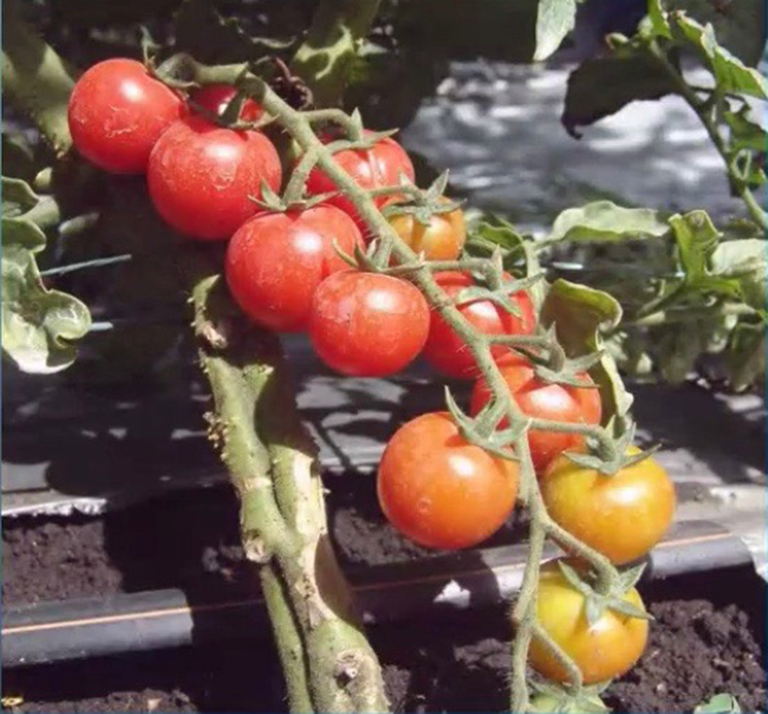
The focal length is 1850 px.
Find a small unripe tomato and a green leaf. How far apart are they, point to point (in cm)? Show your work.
Small unripe tomato: pixel (611, 505), depth ~ 40.8 cm
Green leaf: pixel (587, 336), depth ~ 45.0 cm
Gap in the image plane ~ 3.8 cm
Depth gap = 45.0 - 40.8 = 4.2 cm
Distance = sqrt(gap in the image plane**2 + depth gap**2) = sqrt(3.8**2 + 4.2**2) = 5.7 cm
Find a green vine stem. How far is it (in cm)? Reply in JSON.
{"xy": [284, 511], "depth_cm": 42.9}
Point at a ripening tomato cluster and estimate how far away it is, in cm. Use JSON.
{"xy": [381, 336], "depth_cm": 40.1}
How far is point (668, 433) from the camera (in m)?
0.588
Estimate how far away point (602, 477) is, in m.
0.409
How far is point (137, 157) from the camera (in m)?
0.451
